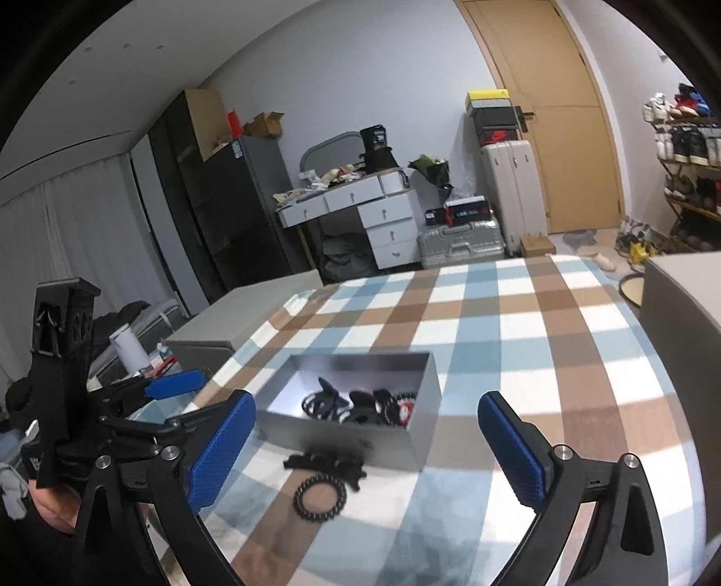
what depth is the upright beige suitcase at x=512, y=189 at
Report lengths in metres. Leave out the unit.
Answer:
1.34
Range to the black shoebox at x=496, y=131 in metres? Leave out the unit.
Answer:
1.28
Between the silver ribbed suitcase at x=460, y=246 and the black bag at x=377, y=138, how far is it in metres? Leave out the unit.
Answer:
0.86
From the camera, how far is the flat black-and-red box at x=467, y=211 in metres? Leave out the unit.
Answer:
1.34
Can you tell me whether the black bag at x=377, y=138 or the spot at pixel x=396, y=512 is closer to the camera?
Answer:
spot at pixel x=396, y=512
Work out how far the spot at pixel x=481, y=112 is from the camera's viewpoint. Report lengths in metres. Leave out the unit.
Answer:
1.24
